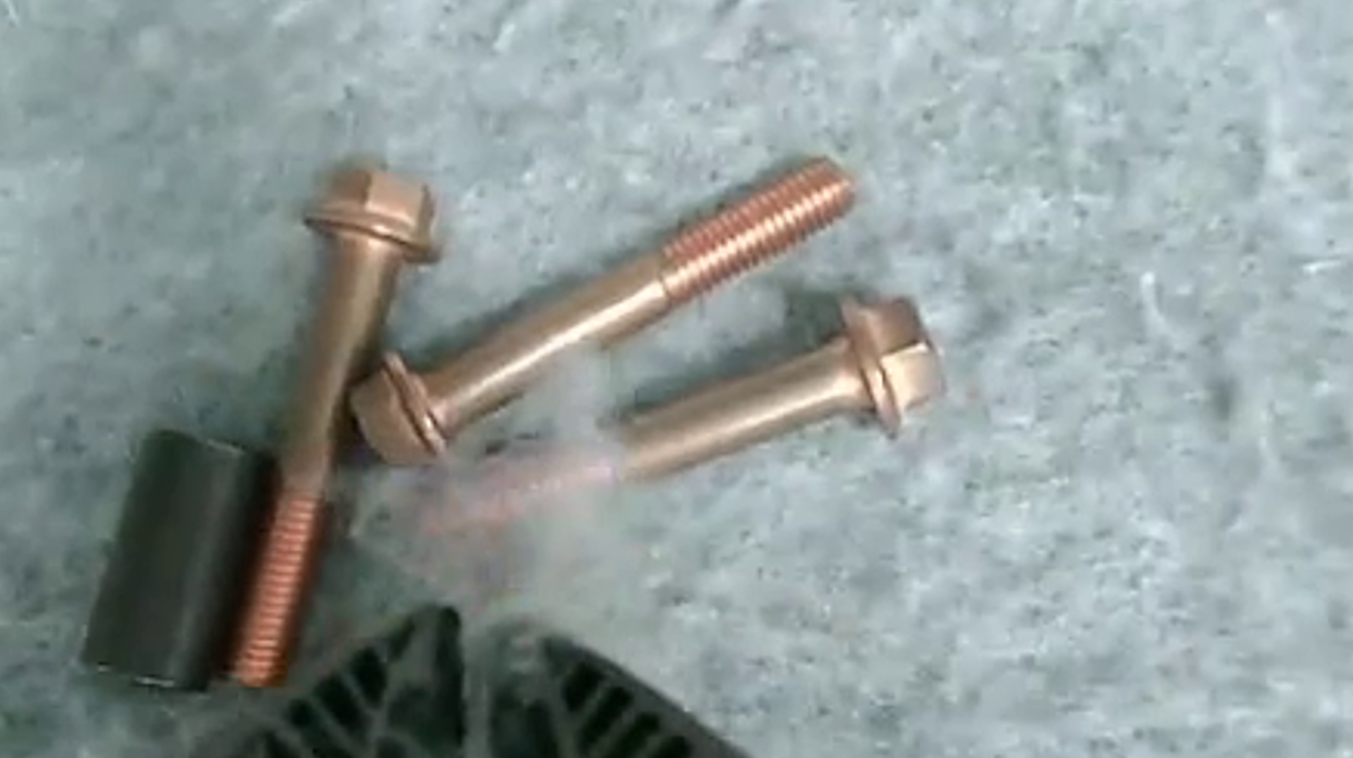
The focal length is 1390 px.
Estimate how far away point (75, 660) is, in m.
0.201
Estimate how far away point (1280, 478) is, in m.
0.181
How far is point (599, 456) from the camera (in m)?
0.195
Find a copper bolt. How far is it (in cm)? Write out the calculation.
Position in the image: (416, 413)
Endpoints: (363, 434), (824, 162)
Apparent size = sqrt((824 - 363)**2 + (434 - 162)**2) = 535 px
True size ~ 7.5 cm
Distance from the camera = focal length * true size / apparent size = 1390 * 7.5 / 535 = 19.5 cm
